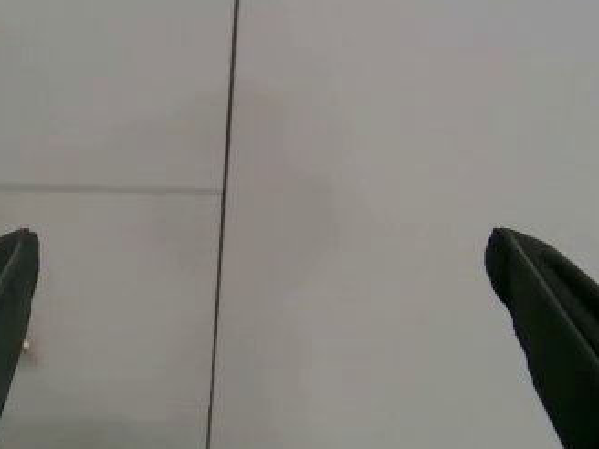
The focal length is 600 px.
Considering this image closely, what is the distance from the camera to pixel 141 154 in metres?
0.341

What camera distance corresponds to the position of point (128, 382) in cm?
47.4

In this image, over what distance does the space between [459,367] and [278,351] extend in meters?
0.168

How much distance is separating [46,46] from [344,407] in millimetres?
403

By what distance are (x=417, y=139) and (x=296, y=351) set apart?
0.205 m

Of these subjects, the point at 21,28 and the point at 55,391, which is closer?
the point at 21,28

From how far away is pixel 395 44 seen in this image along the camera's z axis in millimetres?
324

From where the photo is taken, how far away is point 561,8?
0.333 metres

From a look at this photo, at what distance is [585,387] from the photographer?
0.320 ft

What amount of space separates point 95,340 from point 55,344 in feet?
0.102

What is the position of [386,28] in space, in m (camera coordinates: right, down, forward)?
(0.043, -0.100, 0.319)

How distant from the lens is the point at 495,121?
36.7 cm

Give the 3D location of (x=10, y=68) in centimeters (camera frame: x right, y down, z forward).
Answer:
(-15.2, -8.3, 30.1)

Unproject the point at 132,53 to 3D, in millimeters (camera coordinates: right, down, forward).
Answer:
(-87, -88, 305)

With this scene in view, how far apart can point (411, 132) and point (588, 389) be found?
0.276 m

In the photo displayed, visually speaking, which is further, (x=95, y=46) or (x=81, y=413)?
(x=81, y=413)

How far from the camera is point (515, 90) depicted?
1.167 ft

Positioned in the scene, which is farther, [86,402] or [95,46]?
[86,402]

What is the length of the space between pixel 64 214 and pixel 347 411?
330 millimetres

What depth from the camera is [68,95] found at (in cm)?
31.4

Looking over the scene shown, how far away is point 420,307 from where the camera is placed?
1.553 ft
